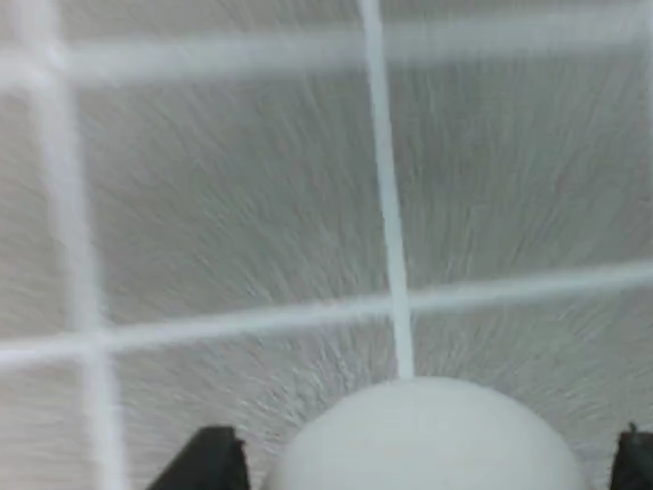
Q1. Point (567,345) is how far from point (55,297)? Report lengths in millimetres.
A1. around 90 mm

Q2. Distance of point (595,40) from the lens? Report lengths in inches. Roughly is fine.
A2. around 7 in

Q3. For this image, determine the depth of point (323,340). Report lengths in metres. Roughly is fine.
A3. around 0.18 m

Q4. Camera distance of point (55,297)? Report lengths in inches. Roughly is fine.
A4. around 7 in

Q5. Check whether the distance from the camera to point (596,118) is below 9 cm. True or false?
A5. false

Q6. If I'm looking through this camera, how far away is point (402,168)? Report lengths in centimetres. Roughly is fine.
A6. around 18 cm

